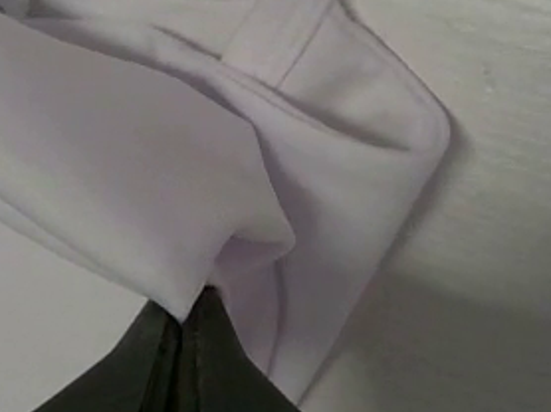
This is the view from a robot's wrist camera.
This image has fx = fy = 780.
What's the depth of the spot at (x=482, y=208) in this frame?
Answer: 6.6 in
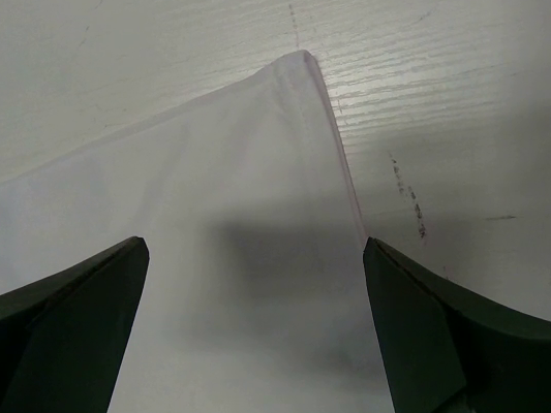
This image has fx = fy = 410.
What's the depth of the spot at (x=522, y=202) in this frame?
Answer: 6.4 in
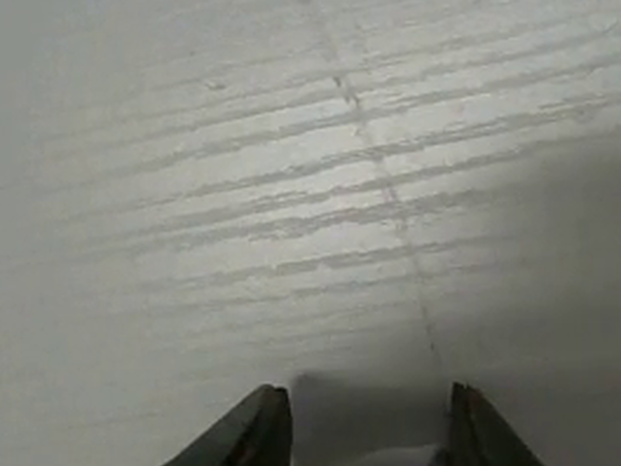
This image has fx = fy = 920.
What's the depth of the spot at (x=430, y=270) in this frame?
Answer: 5.7 in
